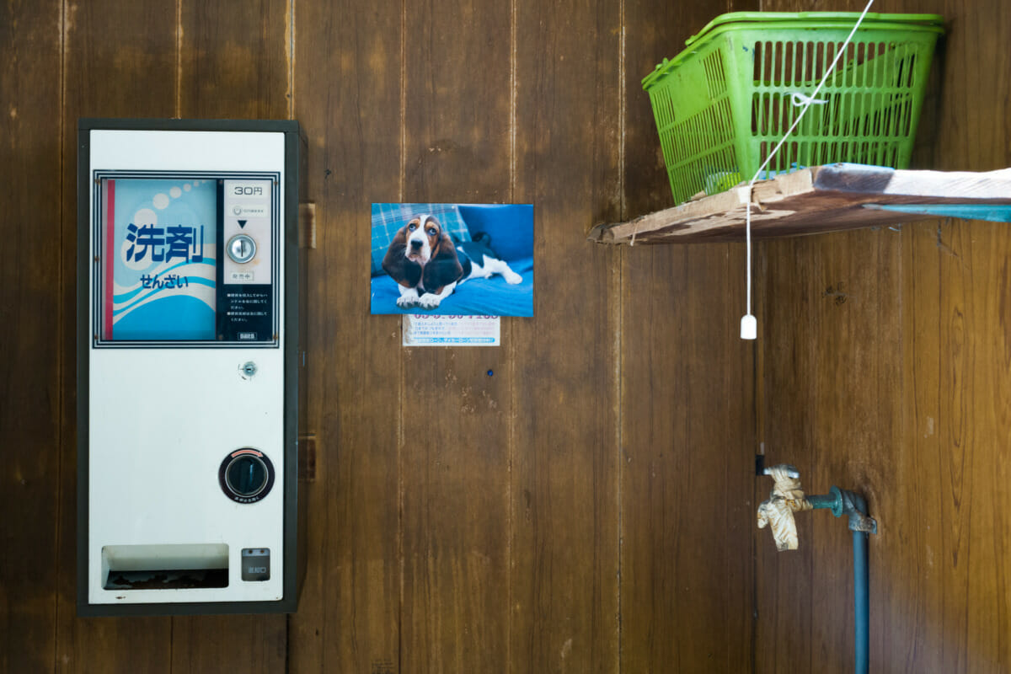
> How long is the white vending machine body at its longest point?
0.74 m
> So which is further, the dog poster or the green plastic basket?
the dog poster
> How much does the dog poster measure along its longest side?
0.28 m
